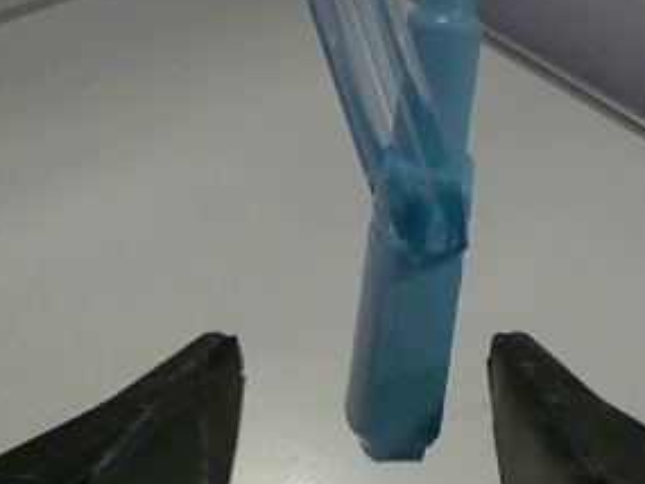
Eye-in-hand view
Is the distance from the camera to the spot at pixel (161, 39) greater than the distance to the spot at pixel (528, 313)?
Yes
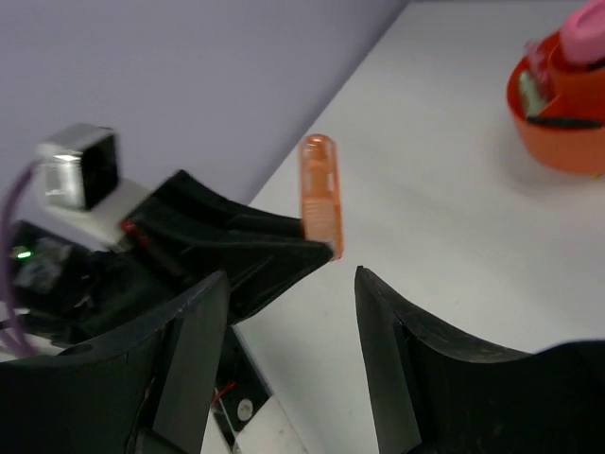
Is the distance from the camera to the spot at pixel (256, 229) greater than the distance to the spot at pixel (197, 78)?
No
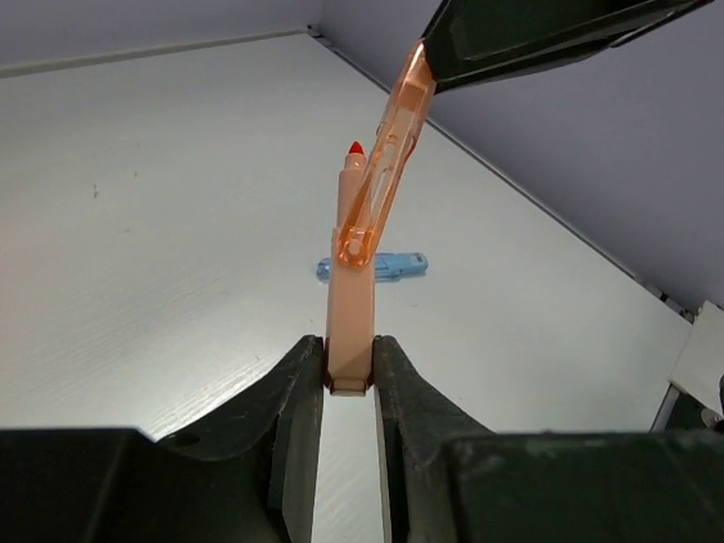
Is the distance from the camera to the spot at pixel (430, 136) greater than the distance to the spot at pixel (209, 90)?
Yes
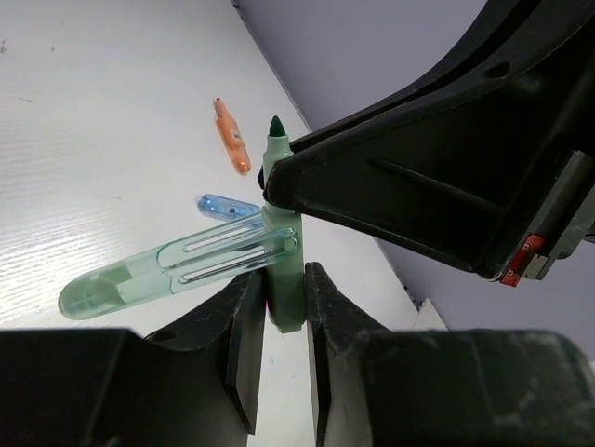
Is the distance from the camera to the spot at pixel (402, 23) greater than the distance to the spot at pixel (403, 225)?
Yes
